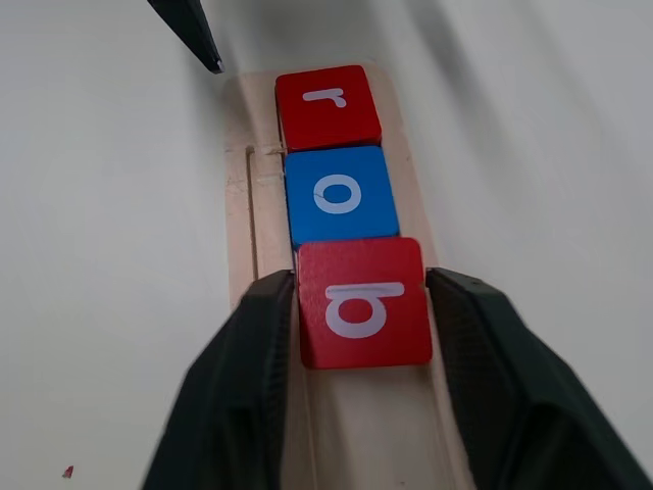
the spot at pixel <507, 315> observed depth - 0.074 m
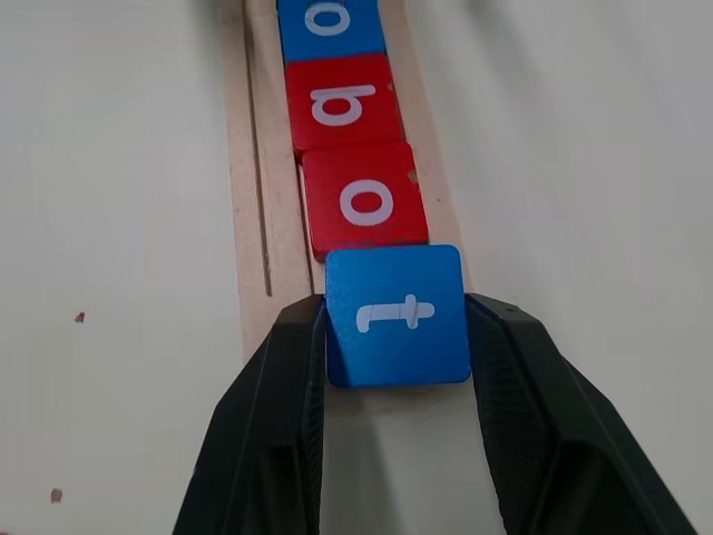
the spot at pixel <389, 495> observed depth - 0.105 m
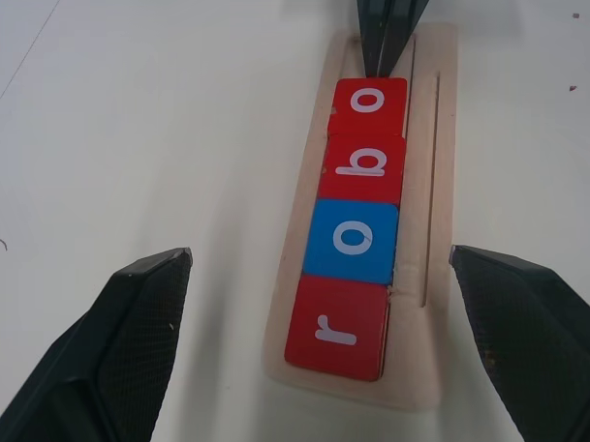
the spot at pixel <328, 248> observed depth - 0.123 m
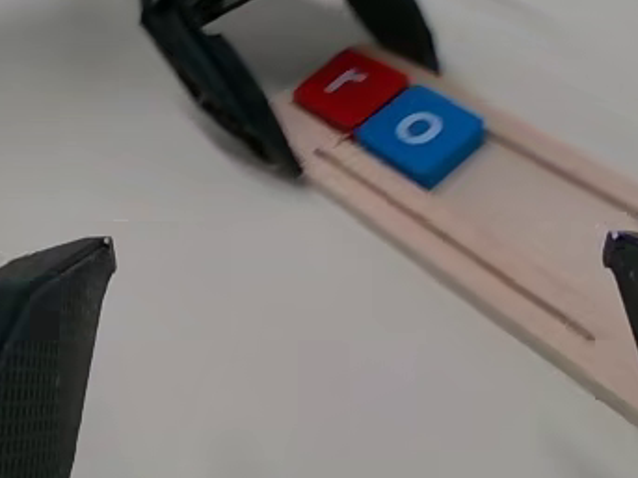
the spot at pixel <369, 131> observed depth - 0.255 m
